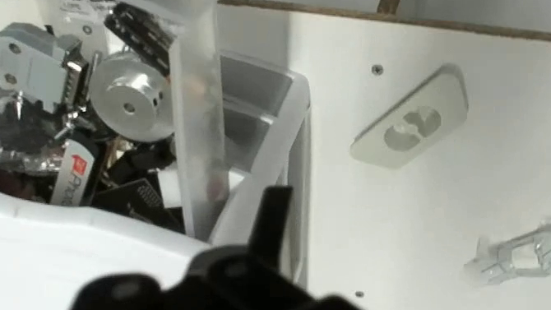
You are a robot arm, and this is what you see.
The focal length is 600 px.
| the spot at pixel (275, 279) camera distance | 11.2 cm |
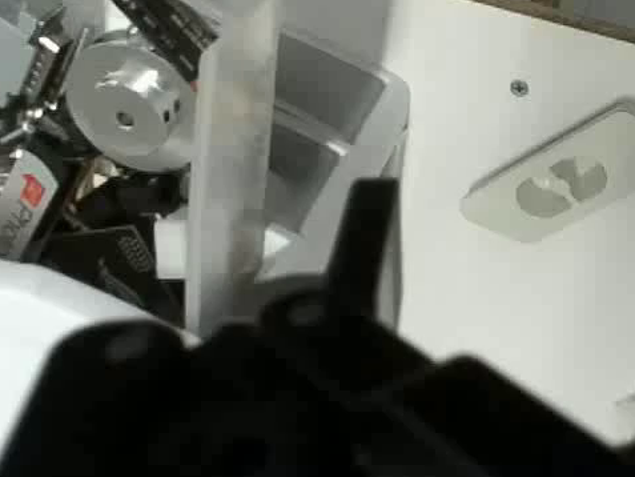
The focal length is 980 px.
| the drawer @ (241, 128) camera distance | 27.0 cm |
